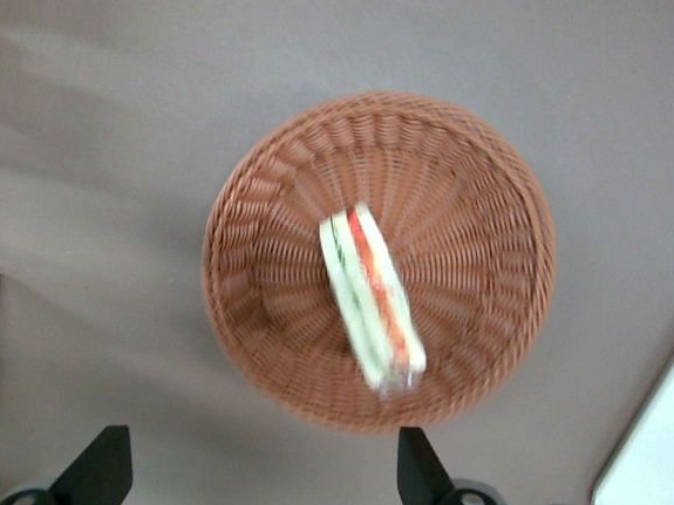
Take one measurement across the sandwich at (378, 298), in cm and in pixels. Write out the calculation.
Physical span ≈ 5.1 cm
Opposite edges: (340, 312), (403, 290)
Span in pixels = √((403 − 340)² + (312 − 290)²) = 67 px
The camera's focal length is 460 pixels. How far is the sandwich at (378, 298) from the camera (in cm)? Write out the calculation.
Depth = focal length × physical span / span in pixels = 460 × 5.1 / 67 = 35.0 cm
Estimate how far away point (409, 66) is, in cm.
38.7
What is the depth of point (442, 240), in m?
0.406
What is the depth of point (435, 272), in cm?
41.5
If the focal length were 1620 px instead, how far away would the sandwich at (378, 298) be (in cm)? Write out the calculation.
Depth = focal length × physical span / span in pixels = 1620 × 5.1 / 67 = 123.3 cm
